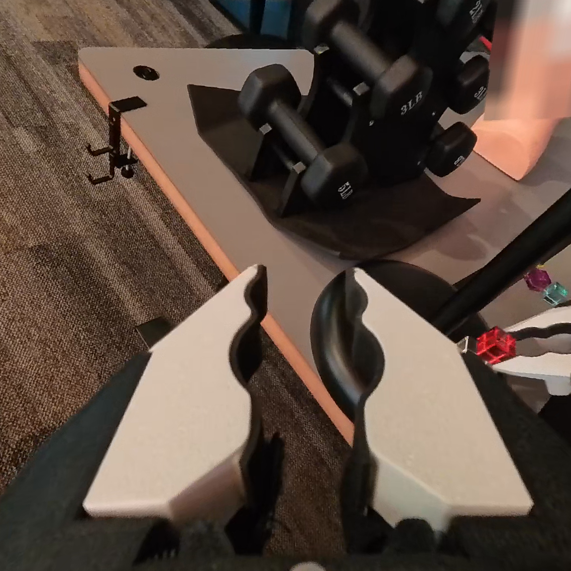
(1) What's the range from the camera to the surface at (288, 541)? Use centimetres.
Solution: 91.9cm.
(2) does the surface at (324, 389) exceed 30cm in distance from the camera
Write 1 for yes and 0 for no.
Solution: 1
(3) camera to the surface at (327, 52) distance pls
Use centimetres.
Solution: 46.0cm.
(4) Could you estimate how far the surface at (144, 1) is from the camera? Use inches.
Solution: 88.2in.
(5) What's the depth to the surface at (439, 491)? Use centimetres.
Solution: 6.1cm.
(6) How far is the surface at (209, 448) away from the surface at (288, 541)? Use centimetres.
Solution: 102.8cm.
